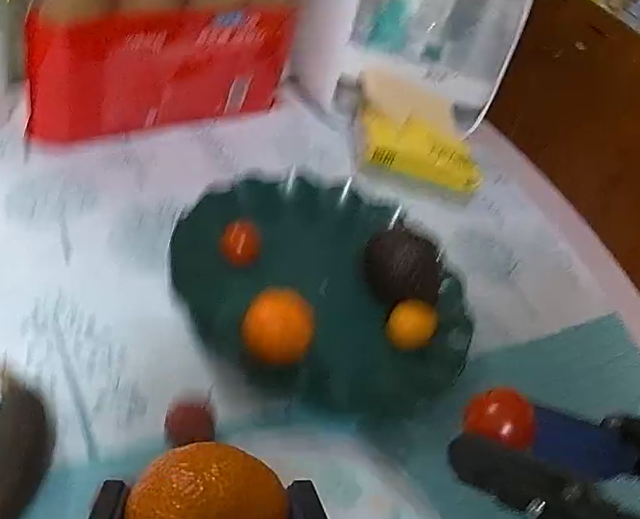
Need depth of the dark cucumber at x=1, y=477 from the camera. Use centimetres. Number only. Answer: 18.6
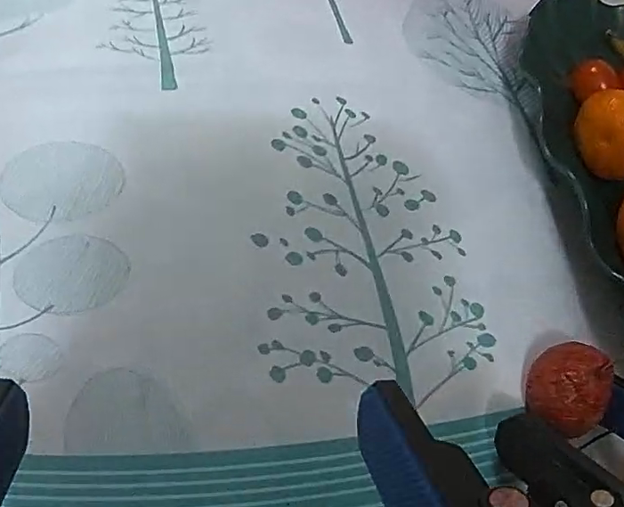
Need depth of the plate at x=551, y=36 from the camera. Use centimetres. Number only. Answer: 24.5
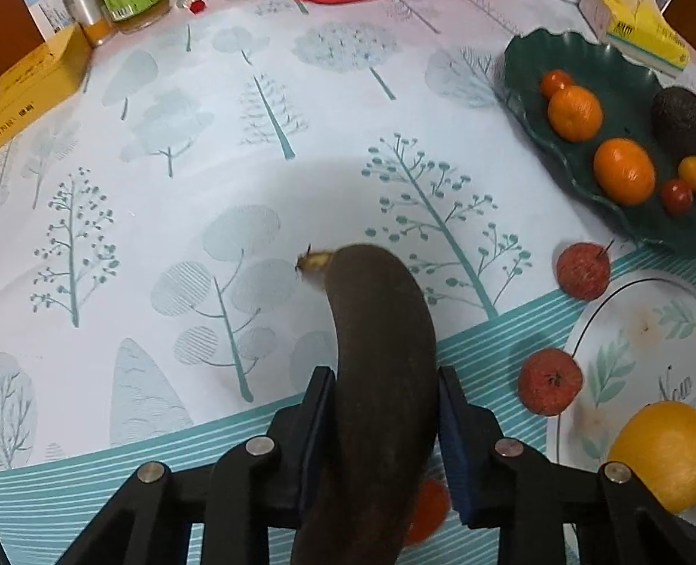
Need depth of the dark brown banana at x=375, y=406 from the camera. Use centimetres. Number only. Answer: 10.1
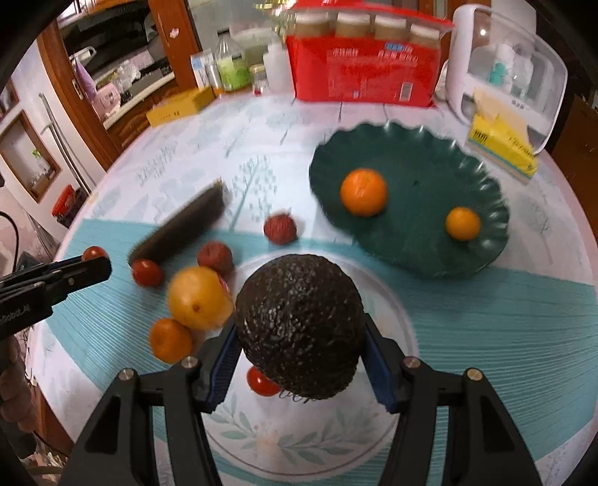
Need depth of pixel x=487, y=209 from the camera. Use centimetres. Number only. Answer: 18.9
